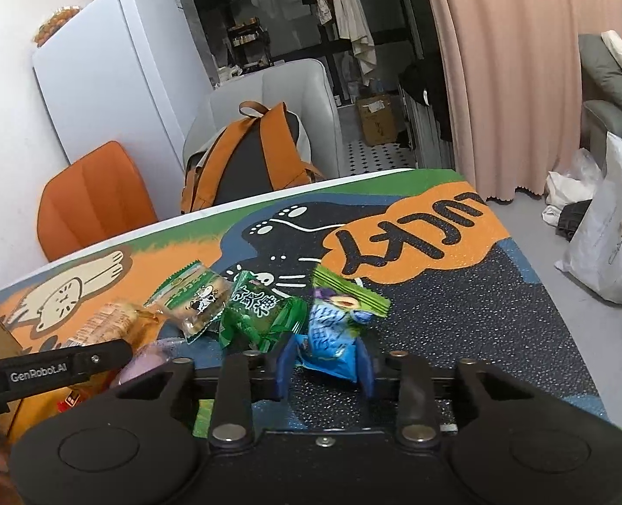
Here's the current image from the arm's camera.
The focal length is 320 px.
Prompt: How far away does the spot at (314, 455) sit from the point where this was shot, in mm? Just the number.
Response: 51

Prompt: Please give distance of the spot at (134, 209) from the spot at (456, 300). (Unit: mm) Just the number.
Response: 1012

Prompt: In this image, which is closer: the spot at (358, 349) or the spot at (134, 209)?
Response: spot at (358, 349)

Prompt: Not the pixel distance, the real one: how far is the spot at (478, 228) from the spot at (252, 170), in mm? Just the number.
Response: 502

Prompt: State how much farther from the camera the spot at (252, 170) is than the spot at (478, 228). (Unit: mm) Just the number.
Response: 413

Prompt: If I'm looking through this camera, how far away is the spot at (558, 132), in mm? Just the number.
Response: 1188

